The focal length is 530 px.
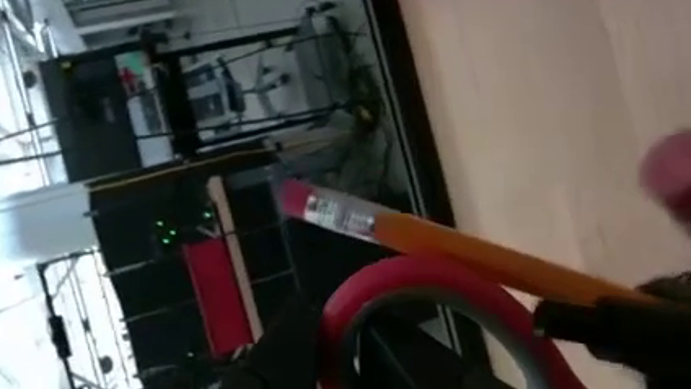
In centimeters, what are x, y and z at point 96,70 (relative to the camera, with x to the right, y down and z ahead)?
(-141.5, -70.6, 290.0)

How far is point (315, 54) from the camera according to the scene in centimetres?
268.8

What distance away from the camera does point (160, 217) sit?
282.1 centimetres

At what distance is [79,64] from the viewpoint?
9.489 ft

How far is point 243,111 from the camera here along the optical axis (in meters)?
2.99

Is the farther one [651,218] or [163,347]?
[163,347]

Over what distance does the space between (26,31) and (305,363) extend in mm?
4880

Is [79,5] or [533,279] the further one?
[79,5]

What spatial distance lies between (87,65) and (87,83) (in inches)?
4.07

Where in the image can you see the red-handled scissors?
[431,305]

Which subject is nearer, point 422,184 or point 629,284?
point 629,284

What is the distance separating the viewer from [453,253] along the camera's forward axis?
0.10 m

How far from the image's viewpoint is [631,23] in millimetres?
207

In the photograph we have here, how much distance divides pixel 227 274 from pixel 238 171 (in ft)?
1.88

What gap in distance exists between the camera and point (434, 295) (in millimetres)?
93

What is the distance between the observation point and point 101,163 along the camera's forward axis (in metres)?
2.85

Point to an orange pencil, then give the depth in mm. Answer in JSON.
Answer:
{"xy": [478, 249], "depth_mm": 99}

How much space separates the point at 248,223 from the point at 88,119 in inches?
43.81

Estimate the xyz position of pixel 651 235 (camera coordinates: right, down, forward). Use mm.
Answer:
(119, 17, 220)
